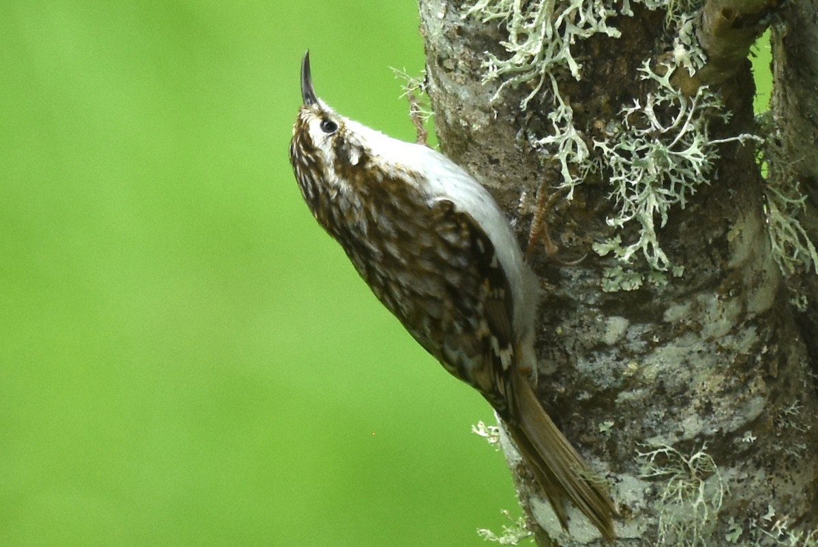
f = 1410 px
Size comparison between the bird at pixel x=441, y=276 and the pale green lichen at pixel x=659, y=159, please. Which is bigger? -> bird
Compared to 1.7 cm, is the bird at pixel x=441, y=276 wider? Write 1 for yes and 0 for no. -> 1
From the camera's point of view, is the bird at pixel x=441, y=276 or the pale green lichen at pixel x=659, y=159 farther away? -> bird
